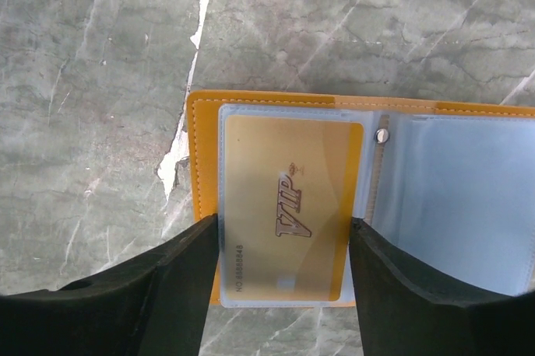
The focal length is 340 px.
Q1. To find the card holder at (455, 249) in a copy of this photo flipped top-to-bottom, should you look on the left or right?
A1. right

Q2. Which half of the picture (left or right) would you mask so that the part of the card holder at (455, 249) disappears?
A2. right

